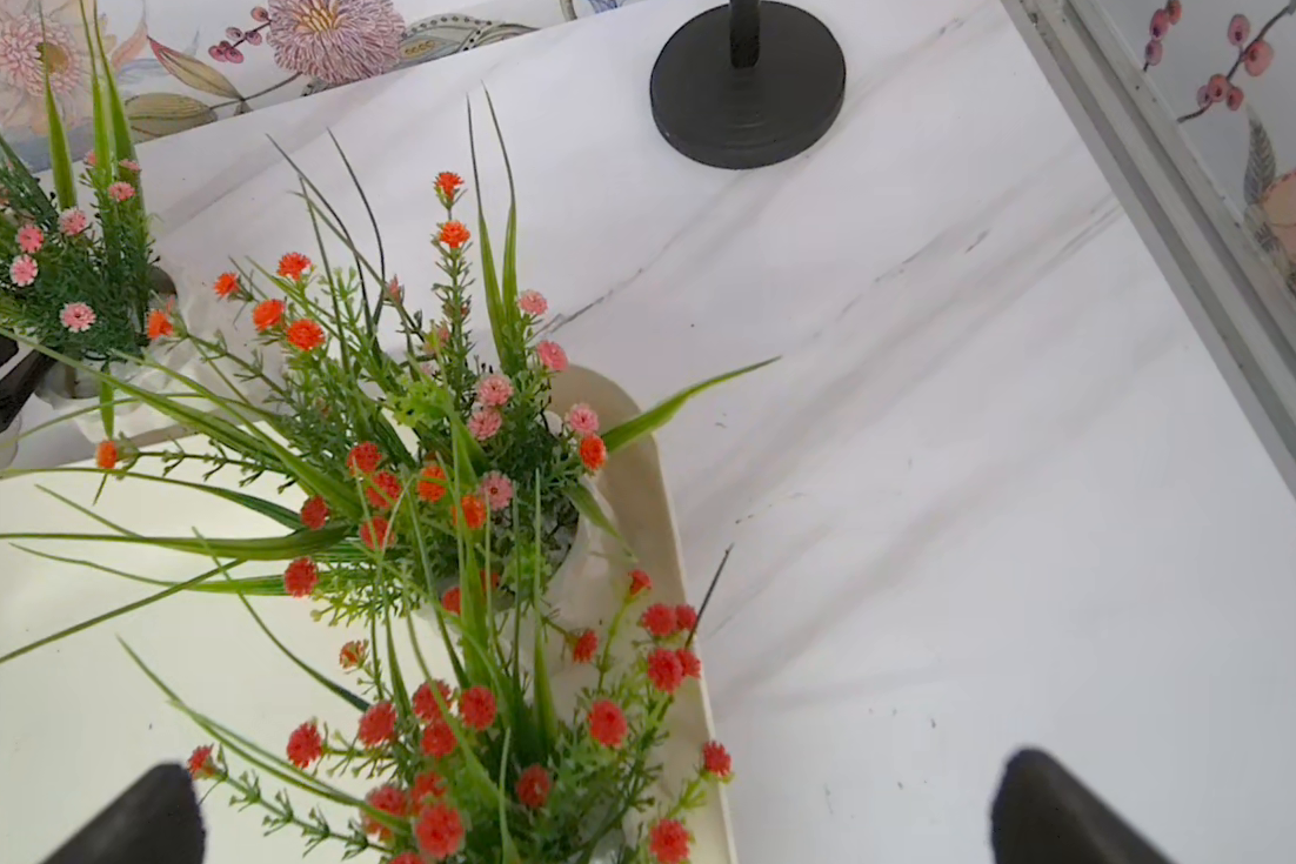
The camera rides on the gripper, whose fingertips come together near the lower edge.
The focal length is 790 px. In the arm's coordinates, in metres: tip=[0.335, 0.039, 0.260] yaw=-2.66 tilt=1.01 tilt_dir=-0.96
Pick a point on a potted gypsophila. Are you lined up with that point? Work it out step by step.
Potted gypsophila: pixel (496, 777)
Going straight down, the gripper lands at: (681, 851)
Error right in the image ≈ -0.045 m
Error up in the image ≈ 0.015 m
Image right, in the arm's axes = (cos(yaw), sin(yaw)) = (cos(-2.66), sin(-2.66)) = (-0.886, -0.463)
Image up, in the arm's axes = (-sin(yaw), cos(yaw)) = (0.463, -0.886)
Move = error right × image right + error up × image up = -0.045 × (-0.886, -0.463) + 0.015 × (0.463, -0.886) = (0.047, 0.008) m
Target = tip + move = (0.335, 0.039) + (0.047, 0.008) = (0.382, 0.047) m
Length of the move = √(0.047² + 0.008²) = 0.048 m
Lined up (within 0.02 m)? 0.048 ≥ 0.02, so no
